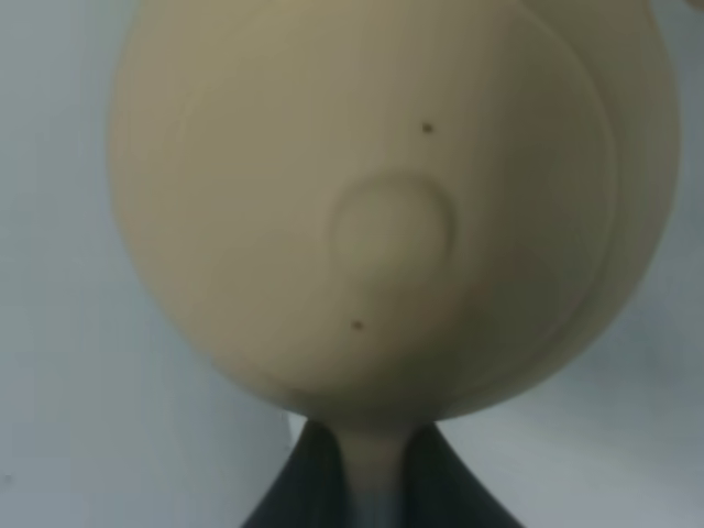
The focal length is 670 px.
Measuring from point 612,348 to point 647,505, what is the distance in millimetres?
40

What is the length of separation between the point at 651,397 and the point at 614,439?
1.7 centimetres

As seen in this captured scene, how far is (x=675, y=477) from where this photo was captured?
6.26 inches

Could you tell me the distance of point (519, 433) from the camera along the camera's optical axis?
0.626 ft

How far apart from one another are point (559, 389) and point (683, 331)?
0.038 meters

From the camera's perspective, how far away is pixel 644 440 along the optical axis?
0.535 ft

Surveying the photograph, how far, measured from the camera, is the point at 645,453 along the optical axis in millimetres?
163

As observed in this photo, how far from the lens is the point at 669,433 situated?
0.518 feet

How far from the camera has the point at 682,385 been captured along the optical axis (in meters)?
0.153

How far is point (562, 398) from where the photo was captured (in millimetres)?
178

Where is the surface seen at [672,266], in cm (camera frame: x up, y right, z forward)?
(0.0, 6.9, 14.8)

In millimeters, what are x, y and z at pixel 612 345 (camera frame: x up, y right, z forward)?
(-19, 62, 163)

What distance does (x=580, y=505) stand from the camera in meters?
0.181

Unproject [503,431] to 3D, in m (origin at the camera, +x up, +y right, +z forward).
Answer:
(-0.047, 0.042, 0.195)

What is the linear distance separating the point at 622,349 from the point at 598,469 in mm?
35

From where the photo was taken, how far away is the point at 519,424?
0.190 meters
